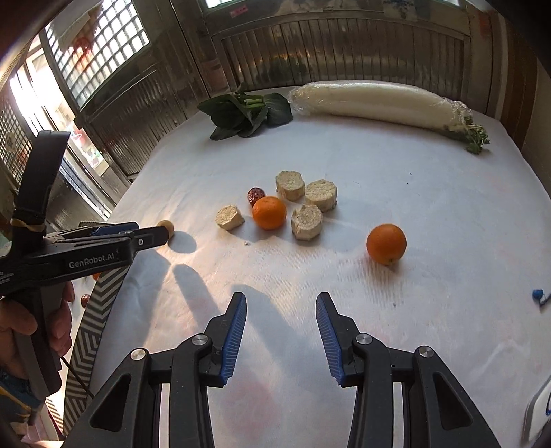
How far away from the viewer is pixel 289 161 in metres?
0.271

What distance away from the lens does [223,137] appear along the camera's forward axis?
14.62 inches

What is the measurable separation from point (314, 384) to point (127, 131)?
1.055m

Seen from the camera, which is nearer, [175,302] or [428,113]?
[175,302]

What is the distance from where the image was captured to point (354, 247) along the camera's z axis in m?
0.174

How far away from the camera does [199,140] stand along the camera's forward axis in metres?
0.400

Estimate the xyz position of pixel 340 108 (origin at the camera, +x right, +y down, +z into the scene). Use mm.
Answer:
(105, -193, 303)

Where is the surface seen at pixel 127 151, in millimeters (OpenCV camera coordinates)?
(-725, -379, 821)

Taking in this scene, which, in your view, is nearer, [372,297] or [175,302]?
[372,297]

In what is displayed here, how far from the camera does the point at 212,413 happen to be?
11.0 cm

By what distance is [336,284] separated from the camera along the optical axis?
6.22 inches

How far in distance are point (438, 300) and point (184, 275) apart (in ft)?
0.773

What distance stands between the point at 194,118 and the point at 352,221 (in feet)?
1.726

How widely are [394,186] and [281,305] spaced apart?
0.170 metres

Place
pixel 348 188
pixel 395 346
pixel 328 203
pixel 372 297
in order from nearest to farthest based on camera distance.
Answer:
pixel 395 346 → pixel 372 297 → pixel 328 203 → pixel 348 188

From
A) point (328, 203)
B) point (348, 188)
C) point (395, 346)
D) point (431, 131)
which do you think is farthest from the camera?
point (431, 131)

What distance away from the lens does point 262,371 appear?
12.8cm

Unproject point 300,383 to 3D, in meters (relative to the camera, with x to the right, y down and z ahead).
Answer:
(0.018, 0.109, 0.117)

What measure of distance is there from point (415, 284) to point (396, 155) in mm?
174

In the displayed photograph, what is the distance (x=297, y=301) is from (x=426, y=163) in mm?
233

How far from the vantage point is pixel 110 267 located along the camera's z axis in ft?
0.355

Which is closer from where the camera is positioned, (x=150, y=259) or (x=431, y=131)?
(x=150, y=259)

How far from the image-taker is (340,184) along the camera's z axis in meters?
0.224
